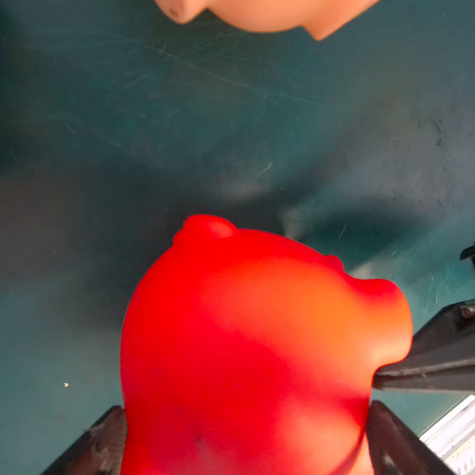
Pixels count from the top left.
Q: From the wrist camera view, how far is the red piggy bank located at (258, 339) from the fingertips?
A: 24 millimetres
